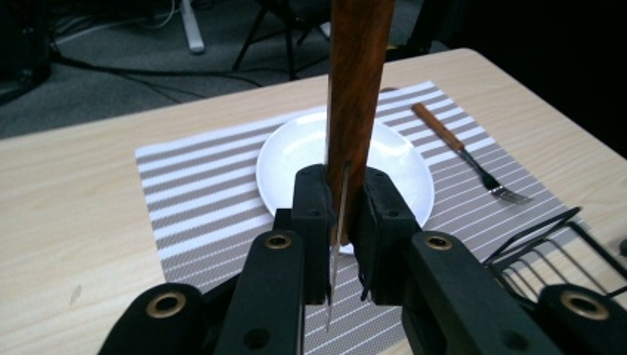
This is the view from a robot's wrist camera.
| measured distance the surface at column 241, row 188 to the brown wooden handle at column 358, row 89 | 12 in |
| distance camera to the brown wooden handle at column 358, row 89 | 3 in |
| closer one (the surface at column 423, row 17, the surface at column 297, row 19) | The surface at column 297, row 19 |
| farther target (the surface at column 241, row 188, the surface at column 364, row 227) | The surface at column 241, row 188 |
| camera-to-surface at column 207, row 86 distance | 57 in |
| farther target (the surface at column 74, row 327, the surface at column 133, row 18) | The surface at column 133, row 18 |
